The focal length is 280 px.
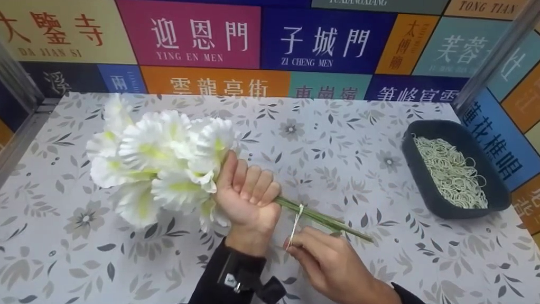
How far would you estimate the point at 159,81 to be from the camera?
735 mm

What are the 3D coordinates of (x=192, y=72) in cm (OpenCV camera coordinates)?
(-19.9, -20.5, 72.0)

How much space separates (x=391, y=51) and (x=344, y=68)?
0.12 metres

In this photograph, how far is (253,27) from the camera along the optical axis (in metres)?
0.62

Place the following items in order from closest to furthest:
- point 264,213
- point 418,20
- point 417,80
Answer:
point 264,213, point 418,20, point 417,80

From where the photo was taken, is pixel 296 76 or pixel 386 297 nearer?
pixel 386 297

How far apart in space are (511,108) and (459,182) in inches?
9.34

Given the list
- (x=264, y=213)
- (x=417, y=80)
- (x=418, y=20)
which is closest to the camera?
(x=264, y=213)

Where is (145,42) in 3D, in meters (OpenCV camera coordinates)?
(-0.290, -0.254, 0.650)

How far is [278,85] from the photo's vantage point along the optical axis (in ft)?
2.47

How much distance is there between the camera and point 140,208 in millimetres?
404

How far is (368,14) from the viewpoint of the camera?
1.994ft

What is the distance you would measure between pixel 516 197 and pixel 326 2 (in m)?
0.63

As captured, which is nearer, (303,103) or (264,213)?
(264,213)

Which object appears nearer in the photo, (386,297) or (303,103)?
(386,297)

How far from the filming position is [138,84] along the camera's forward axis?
0.74m

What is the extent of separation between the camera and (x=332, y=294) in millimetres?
359

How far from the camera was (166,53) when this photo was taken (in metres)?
0.67

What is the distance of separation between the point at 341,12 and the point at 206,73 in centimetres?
36.2

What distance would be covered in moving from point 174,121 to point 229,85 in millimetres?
368

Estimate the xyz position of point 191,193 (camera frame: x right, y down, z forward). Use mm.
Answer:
(-106, 55, 385)

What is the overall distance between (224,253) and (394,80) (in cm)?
64.3

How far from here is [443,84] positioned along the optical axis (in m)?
0.77
